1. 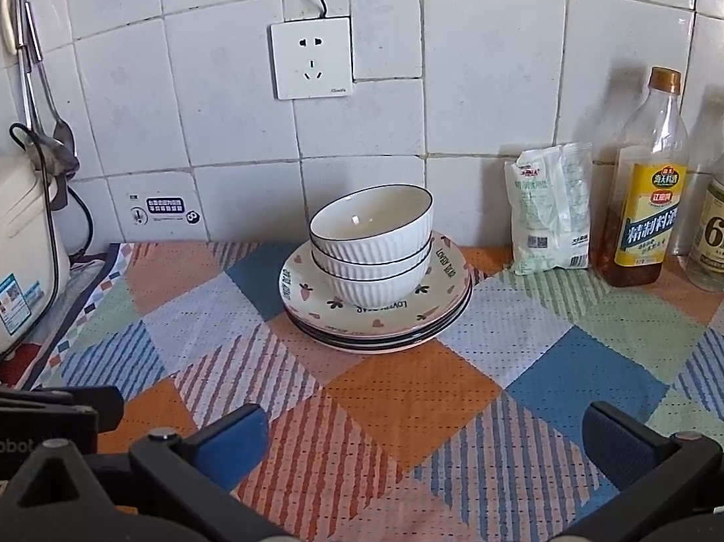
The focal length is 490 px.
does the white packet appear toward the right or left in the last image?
Right
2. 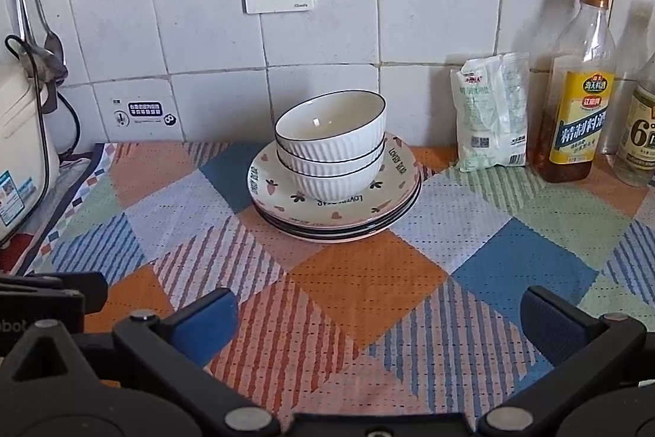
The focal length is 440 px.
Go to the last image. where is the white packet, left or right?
Right
